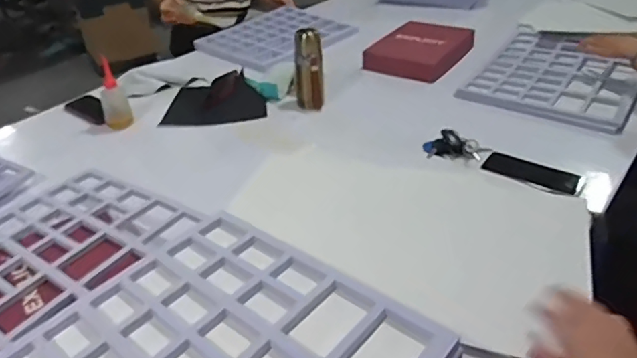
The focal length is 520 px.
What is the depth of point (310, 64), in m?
1.226
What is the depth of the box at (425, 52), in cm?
148.4
